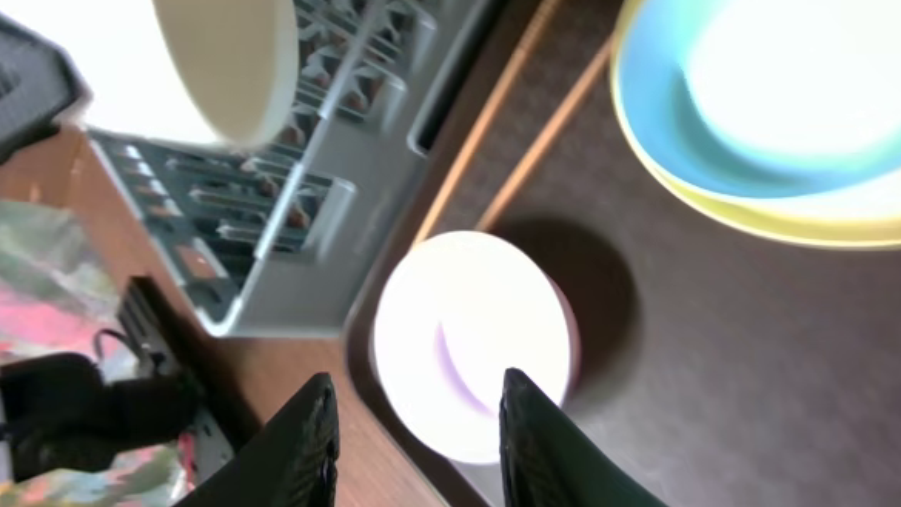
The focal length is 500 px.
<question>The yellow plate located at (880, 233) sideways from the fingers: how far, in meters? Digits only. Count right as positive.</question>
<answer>0.18</answer>
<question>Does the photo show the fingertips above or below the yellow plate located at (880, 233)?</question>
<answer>below</answer>
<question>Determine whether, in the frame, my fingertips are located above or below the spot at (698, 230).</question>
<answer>below</answer>
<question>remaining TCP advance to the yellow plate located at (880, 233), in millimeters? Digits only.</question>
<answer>106</answer>
